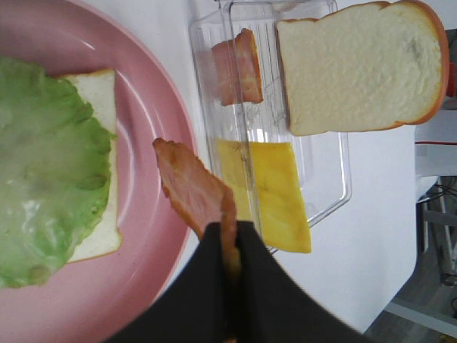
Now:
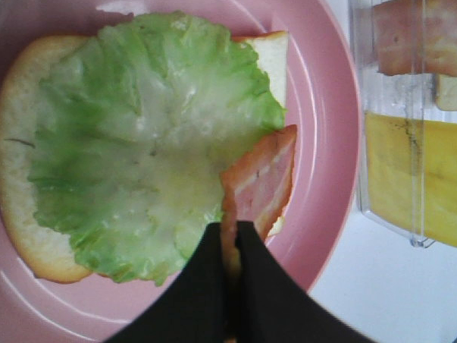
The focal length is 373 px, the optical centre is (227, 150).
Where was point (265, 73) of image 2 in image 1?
[88, 103]
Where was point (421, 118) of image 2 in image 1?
[246, 139]
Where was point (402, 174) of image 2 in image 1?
[243, 189]
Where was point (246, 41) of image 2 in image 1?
[67, 77]
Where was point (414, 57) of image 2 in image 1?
[235, 89]
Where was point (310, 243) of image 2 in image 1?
[158, 257]
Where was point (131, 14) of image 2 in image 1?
out of view
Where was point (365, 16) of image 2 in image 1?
[208, 57]
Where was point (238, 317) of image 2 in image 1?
on the gripper
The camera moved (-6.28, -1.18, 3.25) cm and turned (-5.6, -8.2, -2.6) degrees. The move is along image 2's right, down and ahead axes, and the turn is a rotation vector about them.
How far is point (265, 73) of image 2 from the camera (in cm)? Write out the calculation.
Same point in image 1: (88, 103)
Lens distortion: small
Without the rotation = (88, 103) rotated by (5.6, 8.2, 2.6) degrees = (147, 63)
Parallax in x = 147 - 265 = -118 px
Pixels from centre = 147 - 227 = -80 px
Depth = (focal length * move right - pixels from centre * move ahead) / parallax = (373 * (-6.28) - (-80) * 3.25) / (-118) = (-2342.44 - (-260)) / (-118) = -2082.44 / (-118) = 17.6 cm
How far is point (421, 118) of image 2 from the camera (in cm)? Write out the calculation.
Same point in image 1: (246, 139)
Lens distortion: small
Without the rotation = (246, 139) rotated by (5.6, 8.2, 2.6) degrees = (302, 104)
Parallax in x = 302 - 421 = -119 px
Pixels from centre = 302 - 227 = 75 px
Depth = (focal length * move right - pixels from centre * move ahead) / parallax = (373 * (-6.28) - 75 * 3.25) / (-119) = (-2342.44 - 243.75) / (-119) = -2586.19 / (-119) = 21.7 cm
